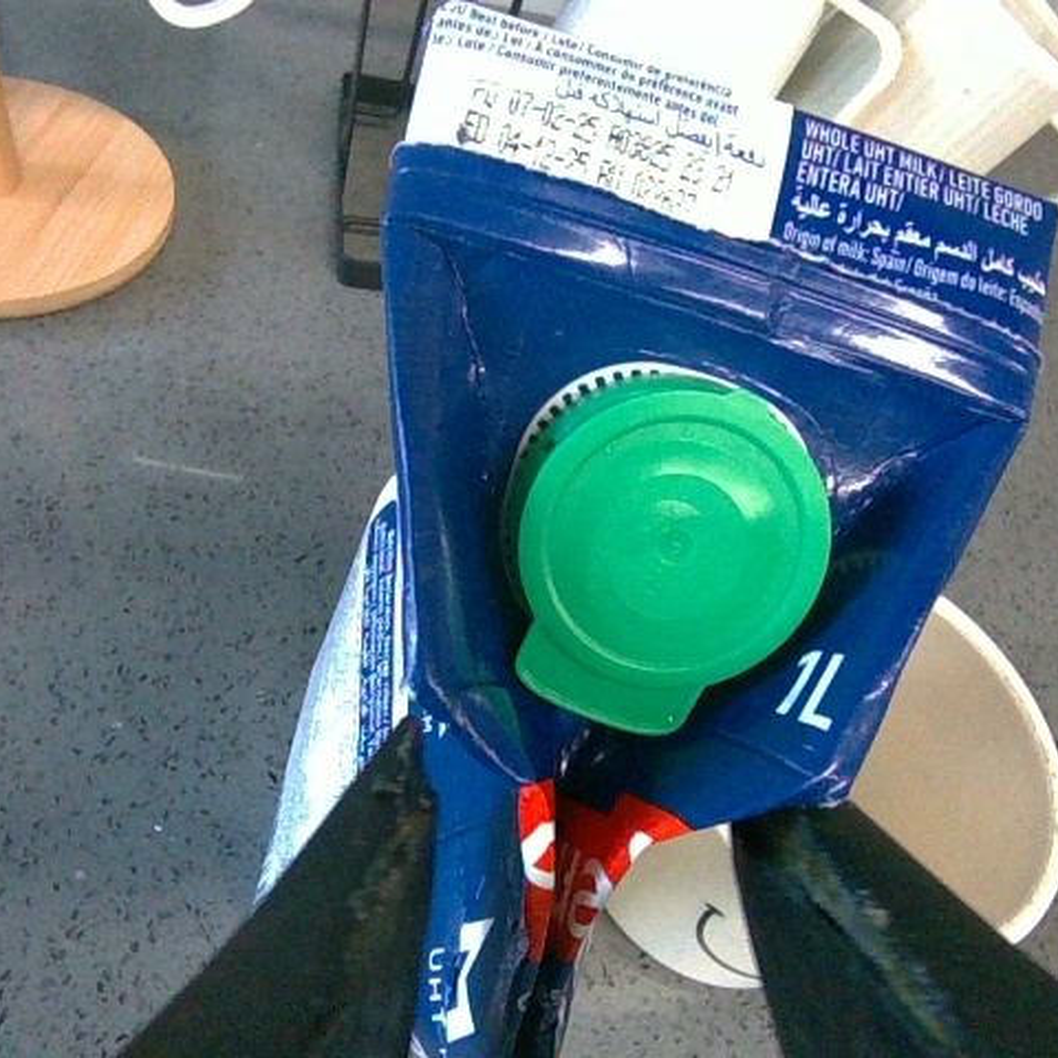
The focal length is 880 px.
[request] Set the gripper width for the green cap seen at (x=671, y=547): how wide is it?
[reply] 0.028 meters
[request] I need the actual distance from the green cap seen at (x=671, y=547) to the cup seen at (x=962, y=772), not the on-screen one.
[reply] 0.180 meters
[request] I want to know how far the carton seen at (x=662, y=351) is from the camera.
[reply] 0.082 meters
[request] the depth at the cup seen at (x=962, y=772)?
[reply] 0.216 meters
